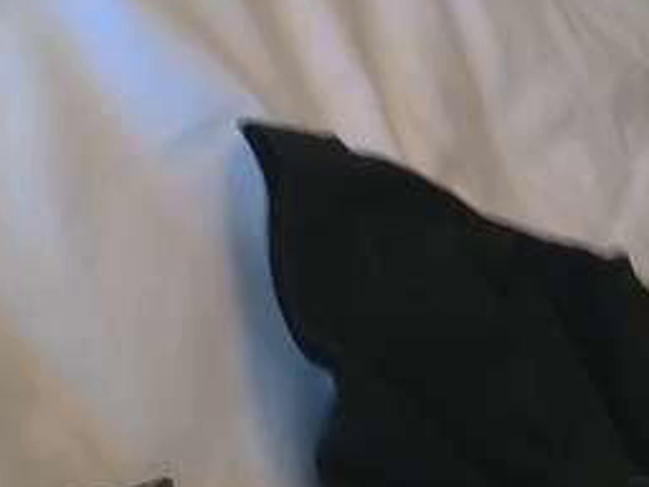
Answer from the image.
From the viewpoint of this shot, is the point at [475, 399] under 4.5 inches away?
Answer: no
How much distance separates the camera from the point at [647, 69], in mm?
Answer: 653 millimeters
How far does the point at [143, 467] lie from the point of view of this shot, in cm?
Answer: 19.2 centimeters
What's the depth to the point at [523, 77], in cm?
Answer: 46.9 centimeters
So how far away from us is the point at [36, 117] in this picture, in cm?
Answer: 21.9 centimeters
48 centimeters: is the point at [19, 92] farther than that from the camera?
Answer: no
